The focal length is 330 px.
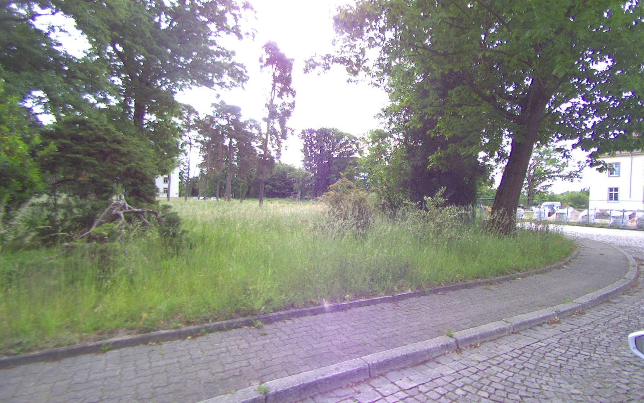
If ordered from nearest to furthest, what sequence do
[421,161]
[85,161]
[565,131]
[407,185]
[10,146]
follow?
1. [10,146]
2. [85,161]
3. [565,131]
4. [421,161]
5. [407,185]

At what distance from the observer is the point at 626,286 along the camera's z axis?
6.49m

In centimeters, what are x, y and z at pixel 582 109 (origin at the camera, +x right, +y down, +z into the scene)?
(727, -255, 931)

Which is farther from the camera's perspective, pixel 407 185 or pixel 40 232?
pixel 407 185

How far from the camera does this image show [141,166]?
383 inches

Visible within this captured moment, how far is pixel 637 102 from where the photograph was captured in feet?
28.8

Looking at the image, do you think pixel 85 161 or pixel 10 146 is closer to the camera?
pixel 10 146

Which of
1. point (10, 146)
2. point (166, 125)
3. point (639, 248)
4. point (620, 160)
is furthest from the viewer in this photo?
point (620, 160)

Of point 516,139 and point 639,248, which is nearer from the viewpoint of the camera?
point 516,139

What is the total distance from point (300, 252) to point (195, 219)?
18.8 feet

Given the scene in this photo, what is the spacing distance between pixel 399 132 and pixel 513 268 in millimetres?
16131

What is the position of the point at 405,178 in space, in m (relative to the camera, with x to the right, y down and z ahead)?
(4.16, -1.25, 16.99)

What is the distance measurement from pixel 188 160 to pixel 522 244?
69.2m

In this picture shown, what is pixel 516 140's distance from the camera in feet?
37.0

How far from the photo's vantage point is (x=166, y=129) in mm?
33096

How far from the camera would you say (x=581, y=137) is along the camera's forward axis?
1047cm

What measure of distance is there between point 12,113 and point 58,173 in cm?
162

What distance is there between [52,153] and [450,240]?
33.8 feet

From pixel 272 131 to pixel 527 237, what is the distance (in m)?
33.9

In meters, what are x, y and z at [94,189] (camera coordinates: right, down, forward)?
(-6.19, -0.37, 8.88)

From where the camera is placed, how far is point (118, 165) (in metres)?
8.90

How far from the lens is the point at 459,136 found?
14392mm

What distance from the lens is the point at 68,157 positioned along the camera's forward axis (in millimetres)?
8596
